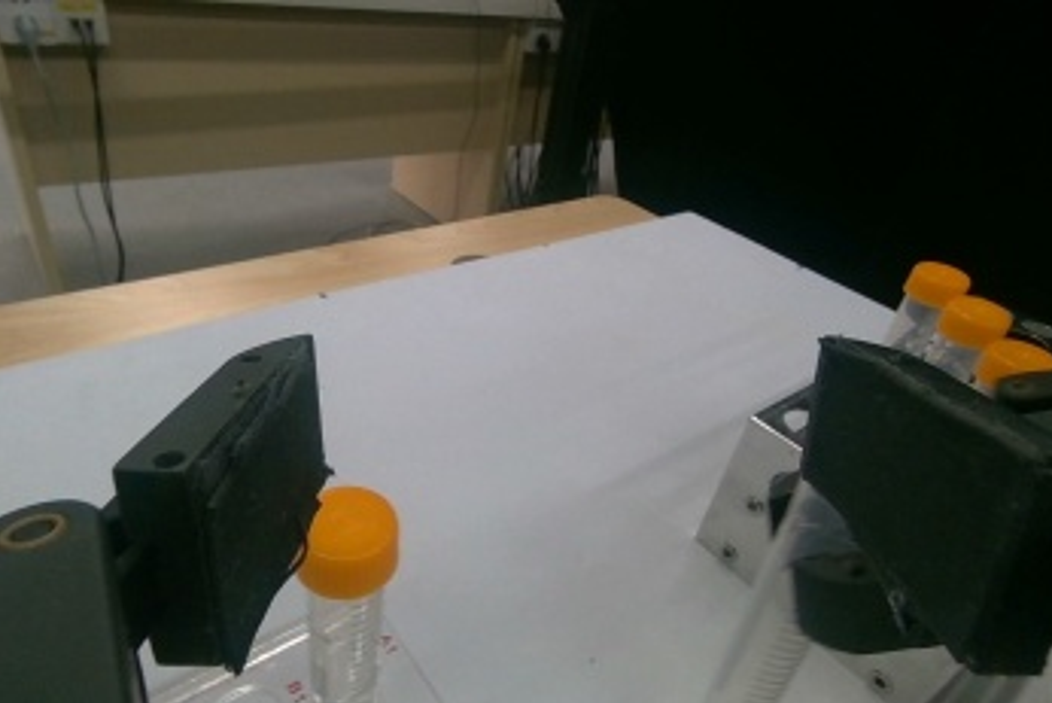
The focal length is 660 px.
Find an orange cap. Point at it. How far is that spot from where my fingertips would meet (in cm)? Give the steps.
Where the fingertips would meet: pixel (553, 377), depth: about 11.2 cm
Orange cap: pixel (351, 561), depth: about 12.5 cm
Forward = object depth - fingertip depth = 12.5 - 11.2 = 1.3 cm
Right of the fingertips: about -3.7 cm
Down from the fingertips: about 3.5 cm
Total distance = sqrt(forward^2 + right^2 + down^2) = sqrt(1.3^2 + (-3.7)^2 + 3.5^2) = 5.3 cm
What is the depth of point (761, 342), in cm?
46.6
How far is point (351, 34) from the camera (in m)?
1.507
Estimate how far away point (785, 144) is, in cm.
117.5
